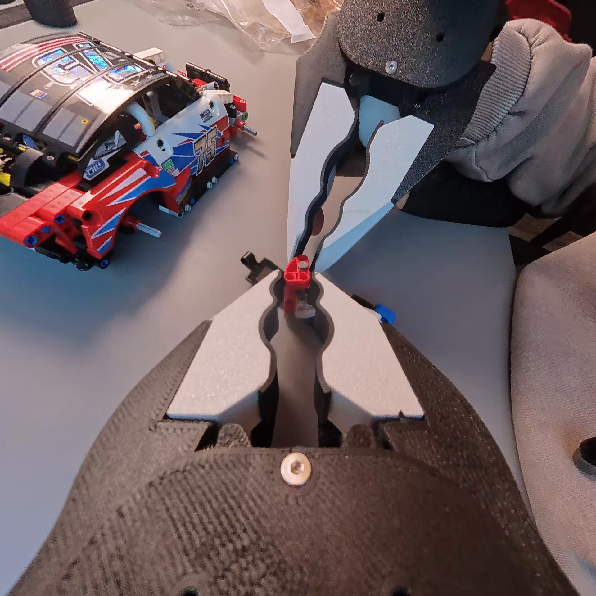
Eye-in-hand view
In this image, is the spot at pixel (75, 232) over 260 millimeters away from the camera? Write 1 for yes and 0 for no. 0
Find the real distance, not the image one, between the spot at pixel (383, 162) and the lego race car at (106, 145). About 152 millimeters apart.
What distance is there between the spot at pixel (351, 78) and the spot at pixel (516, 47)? 138 millimeters
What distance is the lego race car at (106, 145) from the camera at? The lego race car at (106, 145) sits about 137 millimeters away.
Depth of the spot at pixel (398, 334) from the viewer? It's roughly 90 millimeters from the lens.
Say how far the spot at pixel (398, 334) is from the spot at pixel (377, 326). Around 8 millimeters, point to point.
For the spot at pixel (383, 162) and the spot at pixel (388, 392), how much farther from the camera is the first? The spot at pixel (383, 162) sits 65 millimeters further back.
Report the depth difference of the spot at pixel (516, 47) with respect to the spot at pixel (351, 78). Around 38 millimeters deeper.
